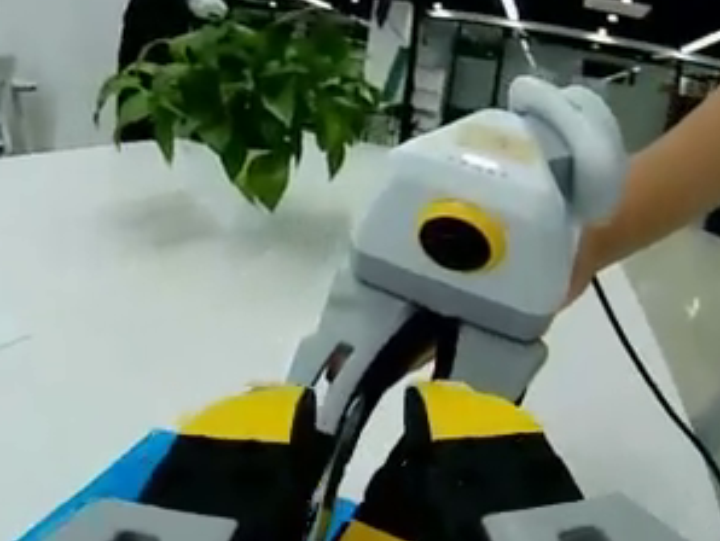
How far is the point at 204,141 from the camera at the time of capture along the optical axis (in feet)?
1.99

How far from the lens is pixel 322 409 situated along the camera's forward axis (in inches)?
6.58

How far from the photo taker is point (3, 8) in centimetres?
256.4

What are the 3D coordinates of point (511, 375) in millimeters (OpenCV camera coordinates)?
(51, 38, 170)

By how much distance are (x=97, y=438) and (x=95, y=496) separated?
10.8cm

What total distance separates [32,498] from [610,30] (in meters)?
6.23

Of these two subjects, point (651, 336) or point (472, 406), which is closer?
point (472, 406)

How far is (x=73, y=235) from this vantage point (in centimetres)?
60.3

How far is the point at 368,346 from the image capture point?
0.18 m

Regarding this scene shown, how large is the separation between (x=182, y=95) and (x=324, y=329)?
54.0 centimetres

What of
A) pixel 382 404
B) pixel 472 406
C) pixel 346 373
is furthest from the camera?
pixel 382 404

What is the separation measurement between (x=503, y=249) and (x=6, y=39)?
3.78 metres

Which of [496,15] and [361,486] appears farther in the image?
[496,15]

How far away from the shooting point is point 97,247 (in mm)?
590

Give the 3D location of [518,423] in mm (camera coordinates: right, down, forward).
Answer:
(29, 30, 91)

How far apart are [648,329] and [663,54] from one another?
5752 millimetres

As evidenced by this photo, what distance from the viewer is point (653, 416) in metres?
0.41

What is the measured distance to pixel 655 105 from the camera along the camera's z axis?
193.49 inches

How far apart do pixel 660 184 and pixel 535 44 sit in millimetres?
5613

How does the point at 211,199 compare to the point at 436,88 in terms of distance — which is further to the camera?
the point at 436,88

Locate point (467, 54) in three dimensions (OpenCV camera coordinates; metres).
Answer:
(1.183, -2.300, 5.064)

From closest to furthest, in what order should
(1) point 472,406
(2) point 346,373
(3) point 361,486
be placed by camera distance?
(1) point 472,406, (2) point 346,373, (3) point 361,486

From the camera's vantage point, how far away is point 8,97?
2190 millimetres
